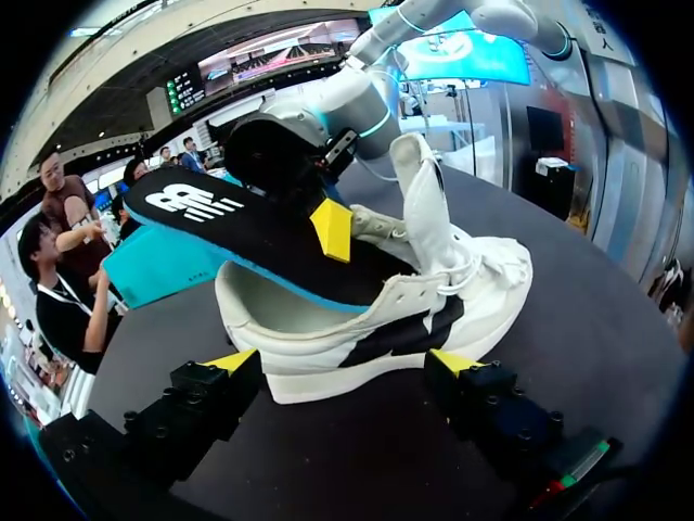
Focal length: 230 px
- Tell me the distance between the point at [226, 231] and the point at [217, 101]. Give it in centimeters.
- 791.1 centimeters.
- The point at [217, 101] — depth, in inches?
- 191.8 inches.
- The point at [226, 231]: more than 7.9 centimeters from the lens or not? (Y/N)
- Y.
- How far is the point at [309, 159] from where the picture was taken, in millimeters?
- 189 millimeters.
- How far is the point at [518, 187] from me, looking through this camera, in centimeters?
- 139.6 centimeters.
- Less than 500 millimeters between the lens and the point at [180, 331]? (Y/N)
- Y.
